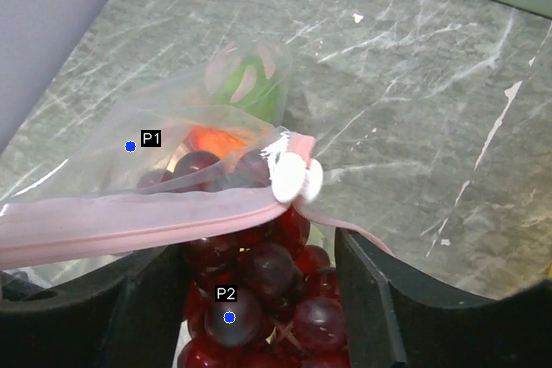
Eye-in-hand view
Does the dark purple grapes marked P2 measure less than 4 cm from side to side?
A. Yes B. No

A.

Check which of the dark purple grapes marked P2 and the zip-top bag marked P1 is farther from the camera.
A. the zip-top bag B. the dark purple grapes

A.

